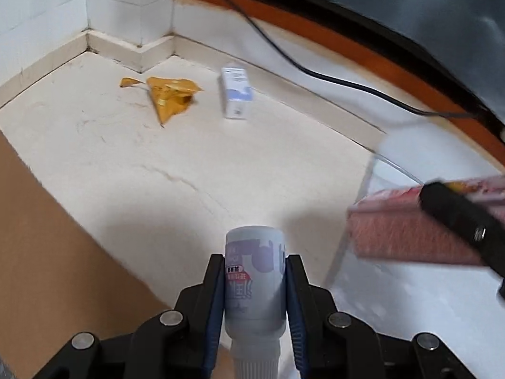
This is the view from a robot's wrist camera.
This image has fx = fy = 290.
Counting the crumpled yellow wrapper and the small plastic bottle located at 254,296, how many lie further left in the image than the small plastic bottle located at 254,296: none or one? One.
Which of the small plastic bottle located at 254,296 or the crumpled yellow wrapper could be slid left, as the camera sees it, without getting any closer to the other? The crumpled yellow wrapper.
